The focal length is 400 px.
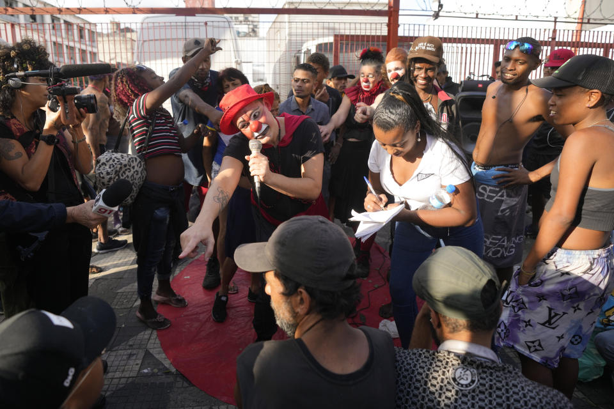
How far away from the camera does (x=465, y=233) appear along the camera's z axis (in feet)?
7.88

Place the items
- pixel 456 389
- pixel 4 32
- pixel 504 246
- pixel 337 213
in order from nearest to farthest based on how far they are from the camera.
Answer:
pixel 456 389
pixel 504 246
pixel 337 213
pixel 4 32

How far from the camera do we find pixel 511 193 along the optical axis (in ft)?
9.59

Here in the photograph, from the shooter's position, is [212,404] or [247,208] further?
[247,208]

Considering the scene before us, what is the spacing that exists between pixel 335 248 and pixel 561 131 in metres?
2.24

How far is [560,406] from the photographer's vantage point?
1175 millimetres

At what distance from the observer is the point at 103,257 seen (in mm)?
4656

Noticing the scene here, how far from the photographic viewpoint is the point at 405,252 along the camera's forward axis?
2.47 m

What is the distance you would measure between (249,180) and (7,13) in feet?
22.2

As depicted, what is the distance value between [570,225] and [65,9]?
769 cm

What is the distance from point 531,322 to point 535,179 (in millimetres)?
1159

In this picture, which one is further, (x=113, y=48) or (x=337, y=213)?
(x=113, y=48)

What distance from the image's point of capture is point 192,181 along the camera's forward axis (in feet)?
14.0

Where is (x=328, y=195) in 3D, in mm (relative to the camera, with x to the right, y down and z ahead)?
(242, -98, 4504)

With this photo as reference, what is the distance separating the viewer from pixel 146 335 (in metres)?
3.11

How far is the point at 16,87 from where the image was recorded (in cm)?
225

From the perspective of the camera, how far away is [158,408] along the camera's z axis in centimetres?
238

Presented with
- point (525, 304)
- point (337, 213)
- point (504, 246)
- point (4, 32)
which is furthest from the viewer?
point (4, 32)

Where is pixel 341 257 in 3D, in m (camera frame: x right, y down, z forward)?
(0.11, 0.17, 1.32)

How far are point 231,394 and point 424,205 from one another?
1.68m

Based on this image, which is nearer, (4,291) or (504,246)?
(4,291)

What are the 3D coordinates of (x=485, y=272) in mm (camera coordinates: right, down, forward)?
(615, 234, 1370)

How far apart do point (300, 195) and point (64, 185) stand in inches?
59.0
